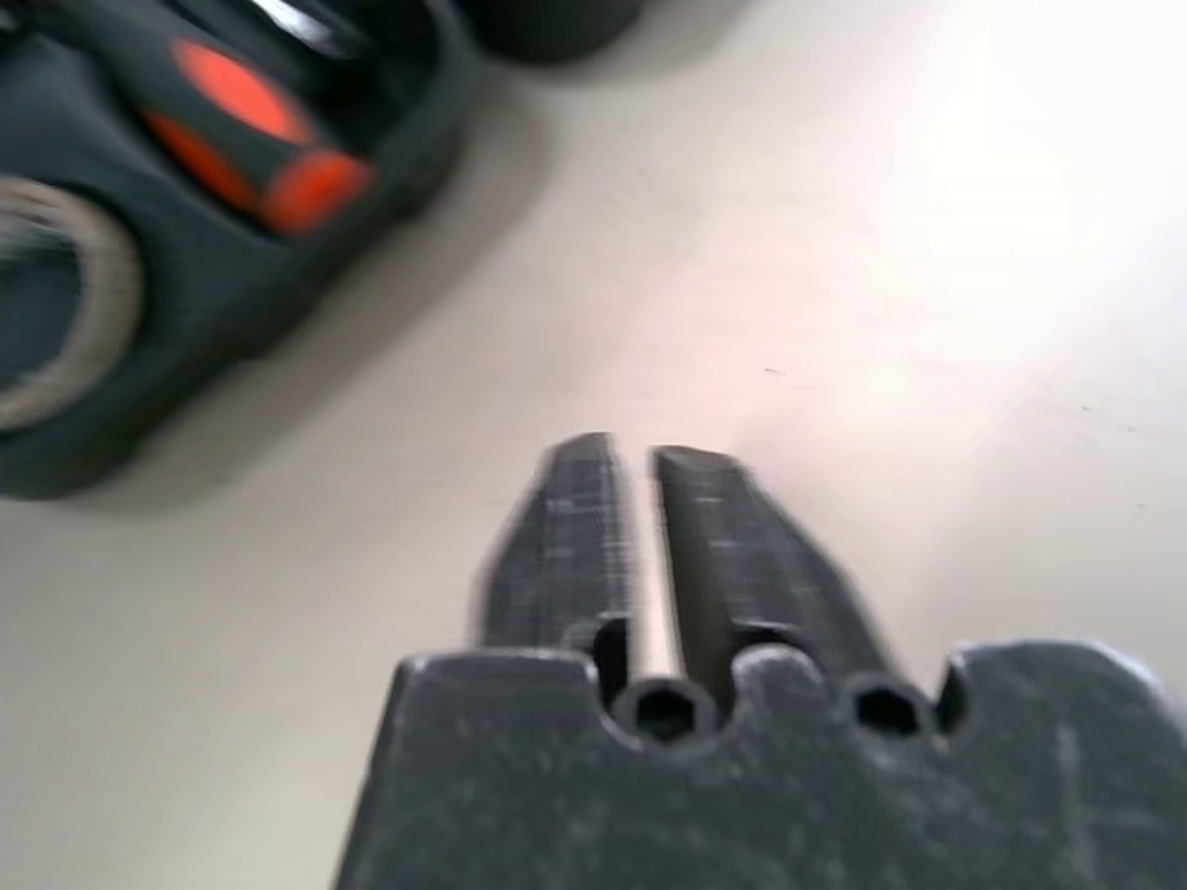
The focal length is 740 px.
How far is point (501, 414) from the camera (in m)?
0.160
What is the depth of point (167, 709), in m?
0.141
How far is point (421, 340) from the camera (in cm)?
16.6
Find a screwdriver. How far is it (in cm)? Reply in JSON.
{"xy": [249, 139], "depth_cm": 14.9}
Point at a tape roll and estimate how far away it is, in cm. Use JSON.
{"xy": [97, 342], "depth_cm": 13.9}
